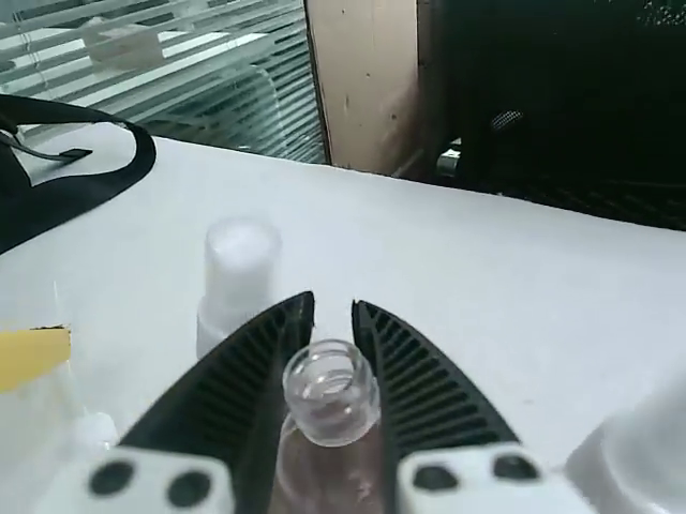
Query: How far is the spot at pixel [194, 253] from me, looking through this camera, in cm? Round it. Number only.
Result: 41
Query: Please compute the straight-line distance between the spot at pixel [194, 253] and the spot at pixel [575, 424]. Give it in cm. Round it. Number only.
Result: 31
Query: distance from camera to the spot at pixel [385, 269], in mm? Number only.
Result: 368
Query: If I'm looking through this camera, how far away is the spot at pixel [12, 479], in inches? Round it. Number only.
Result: 9
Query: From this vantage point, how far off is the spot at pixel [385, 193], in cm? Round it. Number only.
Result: 47
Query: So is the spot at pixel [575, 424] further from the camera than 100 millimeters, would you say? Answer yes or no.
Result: Yes
